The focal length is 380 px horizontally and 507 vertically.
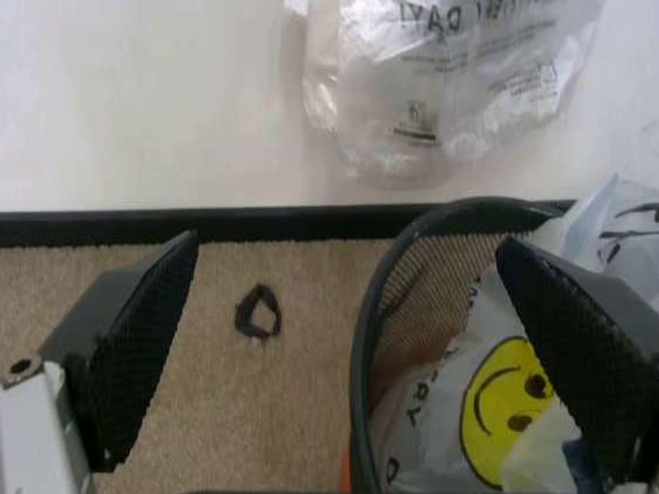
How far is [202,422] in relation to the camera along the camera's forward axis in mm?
434

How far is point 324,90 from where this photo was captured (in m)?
0.38

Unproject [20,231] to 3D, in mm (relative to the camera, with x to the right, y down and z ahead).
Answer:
(-424, -16, 497)

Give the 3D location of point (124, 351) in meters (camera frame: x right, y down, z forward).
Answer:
(-0.045, 0.017, 0.081)

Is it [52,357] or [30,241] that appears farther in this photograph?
[30,241]

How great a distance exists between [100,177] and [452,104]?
1.387 ft

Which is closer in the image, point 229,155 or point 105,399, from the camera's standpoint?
point 105,399

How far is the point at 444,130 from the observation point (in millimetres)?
351

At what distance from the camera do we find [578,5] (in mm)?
393

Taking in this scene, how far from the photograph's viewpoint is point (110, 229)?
51.5 cm

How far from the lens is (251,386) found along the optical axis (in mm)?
463

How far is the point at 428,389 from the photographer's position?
0.830 ft

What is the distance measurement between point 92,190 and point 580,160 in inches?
26.67

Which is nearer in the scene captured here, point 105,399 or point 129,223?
point 105,399

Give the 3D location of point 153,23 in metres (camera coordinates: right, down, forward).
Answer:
(-0.176, -0.167, 0.369)

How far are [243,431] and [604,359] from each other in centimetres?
41.3

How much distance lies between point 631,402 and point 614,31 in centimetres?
49.6

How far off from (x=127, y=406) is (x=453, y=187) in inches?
20.85

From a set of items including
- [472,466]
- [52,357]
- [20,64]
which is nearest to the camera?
[52,357]

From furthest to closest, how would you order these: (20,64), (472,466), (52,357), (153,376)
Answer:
(20,64) > (472,466) > (153,376) > (52,357)

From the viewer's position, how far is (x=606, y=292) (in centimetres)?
9.1

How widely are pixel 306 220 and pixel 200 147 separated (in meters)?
0.17

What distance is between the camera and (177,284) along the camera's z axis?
0.352ft
